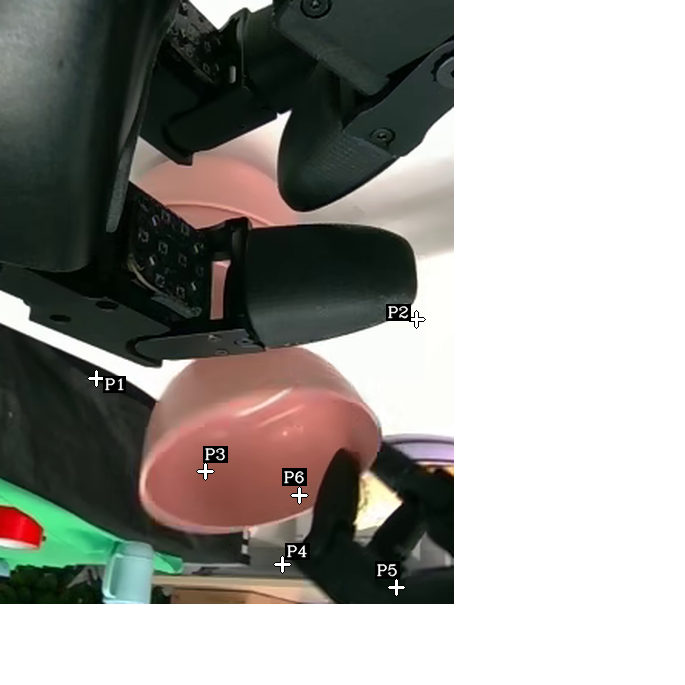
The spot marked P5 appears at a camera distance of 26.2 centimeters.
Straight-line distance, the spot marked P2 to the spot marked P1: 63.4 centimeters.
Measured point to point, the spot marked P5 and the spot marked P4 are 166.8 centimeters apart.
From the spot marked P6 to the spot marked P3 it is 5.3 centimeters.
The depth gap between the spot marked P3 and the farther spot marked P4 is 145.4 centimeters.
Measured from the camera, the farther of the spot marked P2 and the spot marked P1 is the spot marked P1.
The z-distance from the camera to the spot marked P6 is 33.0 centimeters.
